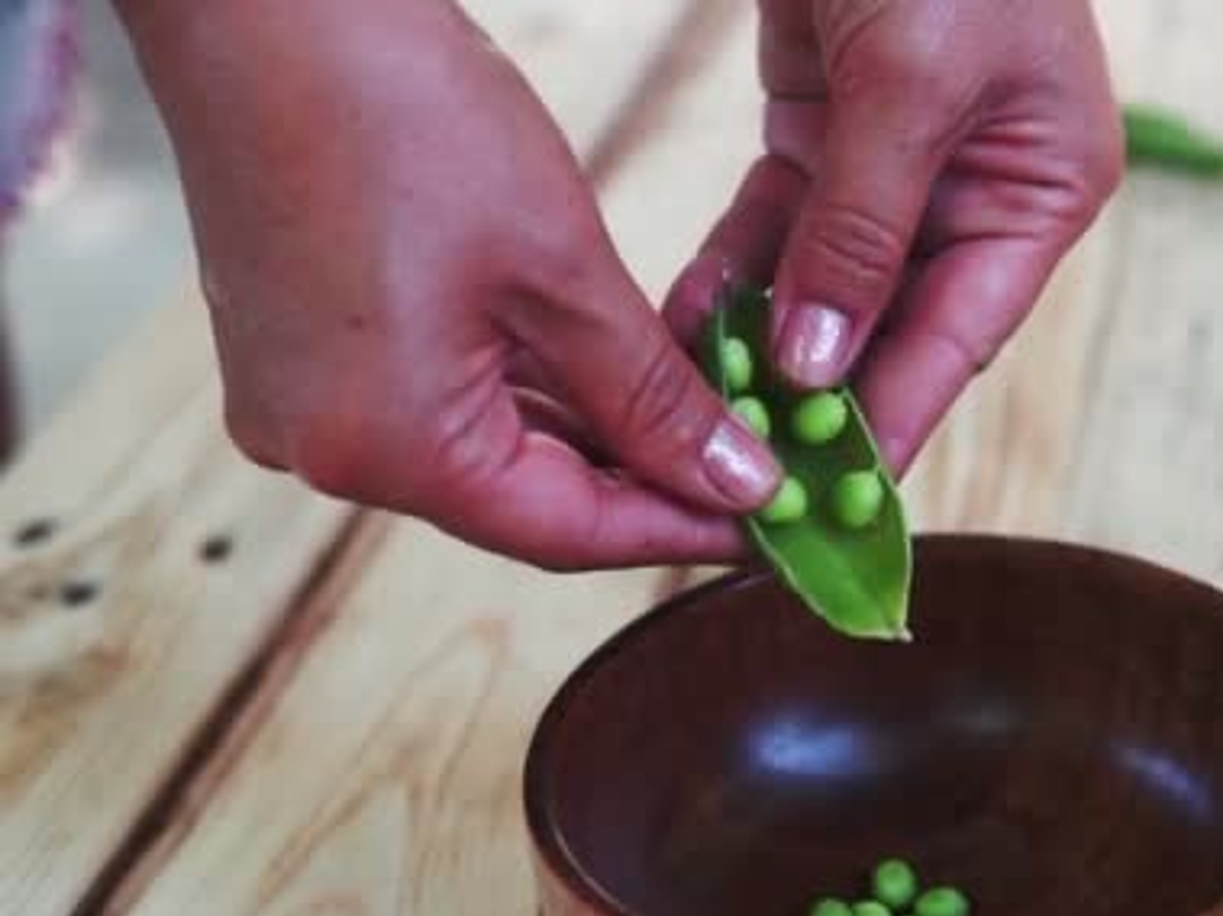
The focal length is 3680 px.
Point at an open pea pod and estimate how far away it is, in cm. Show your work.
Location: (818, 530)
Edges: (724, 295), (898, 640)
Span in the image = sqrt((898 - 724)**2 + (640 - 295)**2) = 386 px
Actual span ~ 6.6 cm
Depth = focal length * actual span / span in the image = 3680 * 6.6 / 386 = 62.9 cm
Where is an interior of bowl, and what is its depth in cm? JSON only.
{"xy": [940, 759], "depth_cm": 65.5}
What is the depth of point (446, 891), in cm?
66.2
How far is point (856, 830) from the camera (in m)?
0.649
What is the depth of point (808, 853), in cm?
64.3
